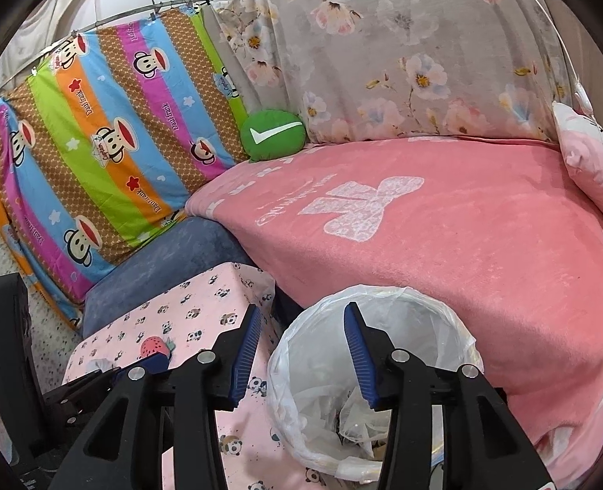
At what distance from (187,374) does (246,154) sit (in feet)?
4.543

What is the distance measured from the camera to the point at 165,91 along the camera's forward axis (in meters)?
0.853

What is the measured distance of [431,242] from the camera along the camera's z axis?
341mm

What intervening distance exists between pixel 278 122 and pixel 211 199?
1.928 ft

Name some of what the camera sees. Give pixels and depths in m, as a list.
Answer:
- trash bin (319,366): 0.356 m
- green cushion (272,135): 1.189 m

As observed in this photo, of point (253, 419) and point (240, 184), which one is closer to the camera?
point (253, 419)

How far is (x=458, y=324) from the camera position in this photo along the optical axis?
23.9cm

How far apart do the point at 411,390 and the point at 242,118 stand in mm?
1438

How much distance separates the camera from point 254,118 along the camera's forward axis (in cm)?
120.6

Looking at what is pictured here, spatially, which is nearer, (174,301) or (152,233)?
(174,301)

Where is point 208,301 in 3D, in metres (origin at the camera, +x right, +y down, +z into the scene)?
(-0.196, 0.118, 0.473)

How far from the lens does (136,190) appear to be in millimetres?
902

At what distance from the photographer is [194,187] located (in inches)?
44.34

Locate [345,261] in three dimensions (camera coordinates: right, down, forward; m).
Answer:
(0.073, 0.027, 0.397)

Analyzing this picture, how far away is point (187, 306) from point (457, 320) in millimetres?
507

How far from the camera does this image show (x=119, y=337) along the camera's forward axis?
0.453 meters

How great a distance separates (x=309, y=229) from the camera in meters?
0.486

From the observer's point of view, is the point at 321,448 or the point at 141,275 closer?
the point at 321,448
